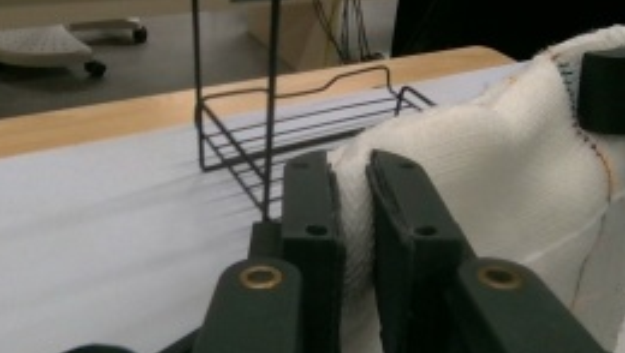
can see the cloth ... Yes
